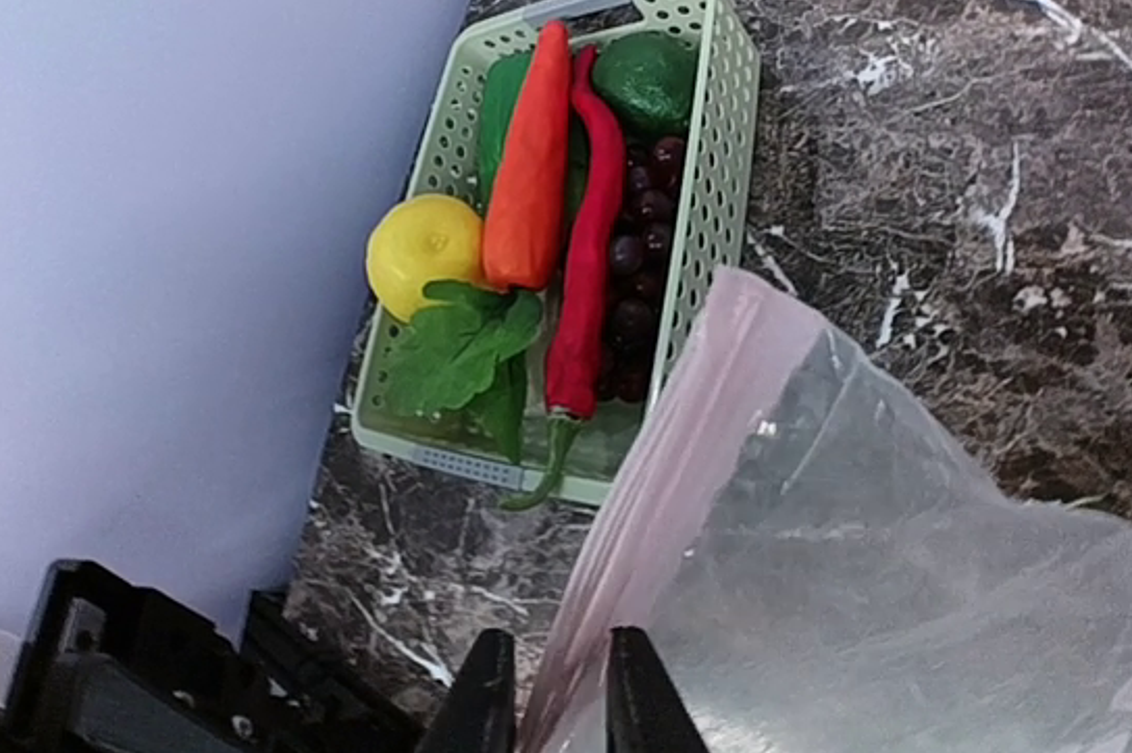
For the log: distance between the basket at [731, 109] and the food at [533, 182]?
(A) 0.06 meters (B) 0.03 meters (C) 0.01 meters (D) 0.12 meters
D

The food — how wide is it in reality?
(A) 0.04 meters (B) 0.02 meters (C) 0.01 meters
A

